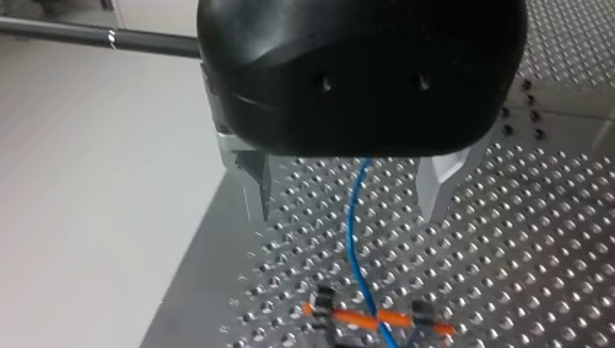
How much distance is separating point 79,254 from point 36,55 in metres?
1.139

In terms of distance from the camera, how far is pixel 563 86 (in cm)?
50.2

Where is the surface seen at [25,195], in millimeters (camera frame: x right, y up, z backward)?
(-866, -34, -1341)

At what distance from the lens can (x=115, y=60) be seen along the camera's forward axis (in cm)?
185.5

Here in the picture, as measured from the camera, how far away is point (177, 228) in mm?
1257

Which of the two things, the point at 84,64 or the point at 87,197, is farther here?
the point at 84,64

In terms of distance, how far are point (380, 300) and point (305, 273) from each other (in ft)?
0.188

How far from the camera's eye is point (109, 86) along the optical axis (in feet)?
5.653

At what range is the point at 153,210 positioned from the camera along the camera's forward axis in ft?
4.267

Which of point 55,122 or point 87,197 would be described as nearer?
point 87,197

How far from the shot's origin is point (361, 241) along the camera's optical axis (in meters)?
0.344

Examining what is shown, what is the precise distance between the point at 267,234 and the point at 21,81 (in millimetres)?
1835

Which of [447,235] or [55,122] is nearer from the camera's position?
[447,235]

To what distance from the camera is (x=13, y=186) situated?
1.367 metres

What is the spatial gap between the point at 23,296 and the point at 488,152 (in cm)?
115.1

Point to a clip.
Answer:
(422,313)

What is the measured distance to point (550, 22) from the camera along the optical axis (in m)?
0.612

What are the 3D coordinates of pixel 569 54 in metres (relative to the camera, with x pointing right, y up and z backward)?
(0.322, 0.162, -0.552)
